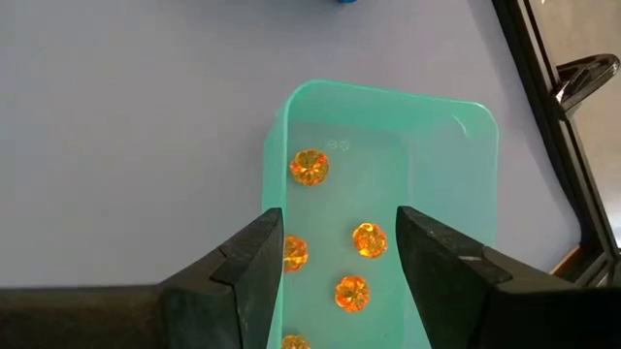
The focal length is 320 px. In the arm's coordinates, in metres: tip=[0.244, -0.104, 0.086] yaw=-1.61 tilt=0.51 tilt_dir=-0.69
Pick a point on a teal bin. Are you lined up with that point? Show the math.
Teal bin: pixel (408, 144)
Spot straight below the gripper: (279, 209)
Gap right in the picture ≈ 0.095 m
Gap up in the picture ≈ 0.045 m
Picture right, in the arm's axes = (cos(yaw), sin(yaw)) = (cos(-1.61), sin(-1.61)) = (-0.039, -0.999)
Picture up, in the arm's axes = (-sin(yaw), cos(yaw)) = (0.999, -0.039)
Move = gap right × picture right + gap up × picture up = 0.095 × (-0.039, -0.999) + 0.045 × (0.999, -0.039) = (0.041, -0.097) m
Goal = tip + move = (0.244, -0.104) + (0.041, -0.097) = (0.285, -0.201) m
Length of the move = √(0.041² + (-0.097)²) = 0.105 m
Lined up (within 0.02 m)? 0.105 ≥ 0.02, so no
